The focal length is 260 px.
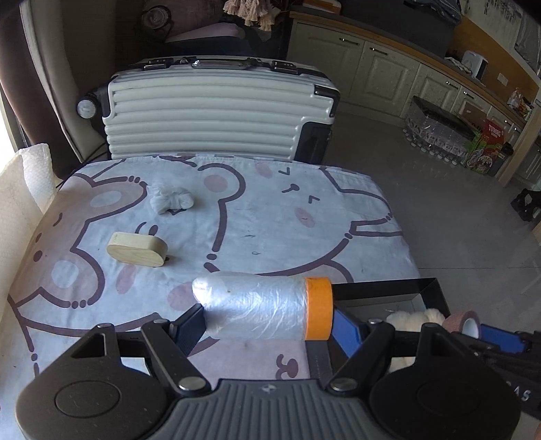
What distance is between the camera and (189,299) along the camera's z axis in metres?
0.312

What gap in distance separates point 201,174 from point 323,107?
272mm

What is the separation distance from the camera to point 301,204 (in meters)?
0.467

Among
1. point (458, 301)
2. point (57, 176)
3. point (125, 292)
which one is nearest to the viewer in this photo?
point (125, 292)

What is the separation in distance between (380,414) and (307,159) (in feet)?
1.826

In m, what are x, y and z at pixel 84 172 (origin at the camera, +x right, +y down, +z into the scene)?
(-0.413, -0.120, 0.460)

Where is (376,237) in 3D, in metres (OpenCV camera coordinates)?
(0.192, 0.029, 0.439)

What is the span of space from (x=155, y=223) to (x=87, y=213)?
153mm

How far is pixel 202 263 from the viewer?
352 mm

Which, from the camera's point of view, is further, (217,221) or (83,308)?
(217,221)

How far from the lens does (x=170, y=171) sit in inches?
18.71

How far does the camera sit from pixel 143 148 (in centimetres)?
49.3

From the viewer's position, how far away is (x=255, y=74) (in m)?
0.436

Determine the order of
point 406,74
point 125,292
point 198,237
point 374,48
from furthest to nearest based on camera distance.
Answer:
point 406,74 → point 374,48 → point 198,237 → point 125,292

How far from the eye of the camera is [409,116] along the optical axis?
1228 millimetres

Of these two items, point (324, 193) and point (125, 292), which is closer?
point (125, 292)

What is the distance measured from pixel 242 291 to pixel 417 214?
0.859 m

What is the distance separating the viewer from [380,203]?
51.2cm

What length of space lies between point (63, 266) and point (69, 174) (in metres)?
0.297

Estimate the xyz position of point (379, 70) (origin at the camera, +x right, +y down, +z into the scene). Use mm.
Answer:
(573, -810, 1114)

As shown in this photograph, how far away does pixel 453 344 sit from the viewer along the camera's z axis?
2.65 inches

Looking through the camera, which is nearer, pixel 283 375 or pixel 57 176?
pixel 283 375

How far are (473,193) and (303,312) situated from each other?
142.4 cm
